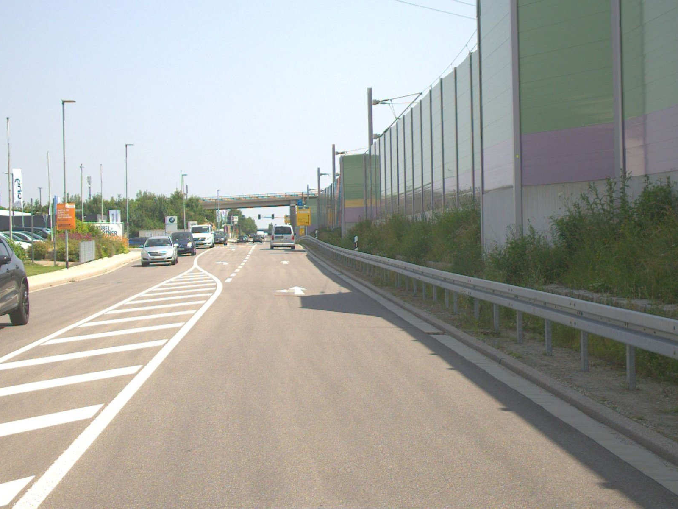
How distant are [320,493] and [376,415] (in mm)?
3569

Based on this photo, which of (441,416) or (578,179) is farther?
(578,179)

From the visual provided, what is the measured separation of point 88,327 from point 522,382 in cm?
1061

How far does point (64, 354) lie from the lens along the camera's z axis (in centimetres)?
1822

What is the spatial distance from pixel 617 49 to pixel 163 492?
1960 cm

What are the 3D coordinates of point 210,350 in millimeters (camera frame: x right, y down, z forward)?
(-1632, 1209, 18423)

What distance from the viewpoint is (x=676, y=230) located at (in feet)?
69.7

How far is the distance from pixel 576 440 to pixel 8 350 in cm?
1064

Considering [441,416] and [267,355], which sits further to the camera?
[267,355]

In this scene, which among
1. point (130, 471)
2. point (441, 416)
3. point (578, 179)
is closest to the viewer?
point (130, 471)

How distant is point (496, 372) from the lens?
15882mm

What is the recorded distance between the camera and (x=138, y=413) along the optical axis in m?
12.1

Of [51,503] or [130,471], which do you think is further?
[130,471]

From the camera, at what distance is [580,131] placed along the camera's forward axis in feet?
90.0

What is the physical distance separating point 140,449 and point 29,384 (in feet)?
16.6

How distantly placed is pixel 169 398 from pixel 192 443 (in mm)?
2801

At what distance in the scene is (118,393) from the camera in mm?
13586

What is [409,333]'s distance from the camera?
2168 cm

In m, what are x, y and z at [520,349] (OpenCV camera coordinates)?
(2.29, 1.19, 18.37)

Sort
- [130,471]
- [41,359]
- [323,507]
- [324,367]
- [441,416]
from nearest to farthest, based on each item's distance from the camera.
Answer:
1. [323,507]
2. [130,471]
3. [441,416]
4. [324,367]
5. [41,359]

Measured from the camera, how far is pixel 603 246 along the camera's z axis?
24.6m

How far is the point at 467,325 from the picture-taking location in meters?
23.2

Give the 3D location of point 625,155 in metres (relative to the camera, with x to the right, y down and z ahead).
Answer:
(5.17, -1.78, 26.25)
